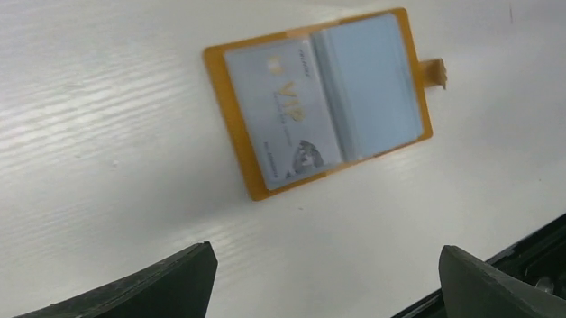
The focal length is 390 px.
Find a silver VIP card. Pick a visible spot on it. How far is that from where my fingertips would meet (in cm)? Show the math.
Where the fingertips would meet: at (328, 251), depth ≈ 14.9 cm
Silver VIP card: at (272, 68), depth ≈ 26.0 cm
Forward = object depth − fingertip depth = 26.0 − 14.9 = 11.1 cm
Right of the fingertips ≈ -4.1 cm
Down from the fingertips ≈ -10.9 cm
Distance = √(forward² + right² + down²) = √(11.1² + (-4.1)² + (-10.9)²) = 16.1 cm
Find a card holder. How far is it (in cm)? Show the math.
Location: (317, 86)
Opposite edges: (304, 28), (349, 165)
Span in pixels = √((349 − 304)² + (165 − 28)²) = 144 px
Physical span ≈ 10.0 cm
Depth = focal length × physical span / span in pixels = 390 × 10.0 / 144 = 27.1 cm
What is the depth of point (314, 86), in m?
0.273
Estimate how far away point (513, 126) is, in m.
0.369
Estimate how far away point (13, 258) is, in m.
0.220
